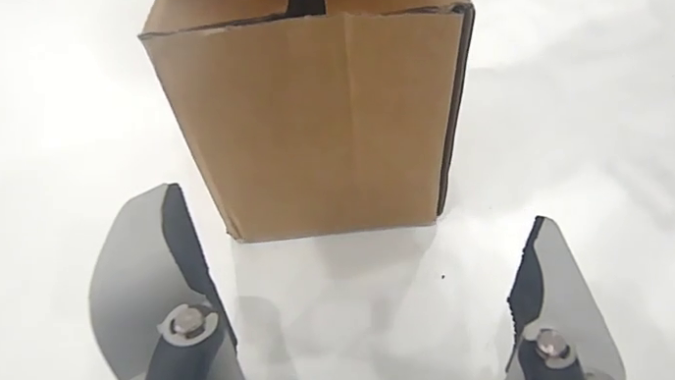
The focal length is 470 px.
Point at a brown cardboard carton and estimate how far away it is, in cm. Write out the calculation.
Location: (308, 71)
Opposite edges: (143, 41), (472, 16)
Size in pixels = sqrt((472 - 143)**2 + (41 - 16)**2) = 330 px
Actual size ~ 8.2 cm
Depth = focal length * actual size / size in pixels = 470 * 8.2 / 330 = 11.7 cm
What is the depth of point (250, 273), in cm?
17.2
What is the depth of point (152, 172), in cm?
20.6
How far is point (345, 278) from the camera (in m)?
0.170
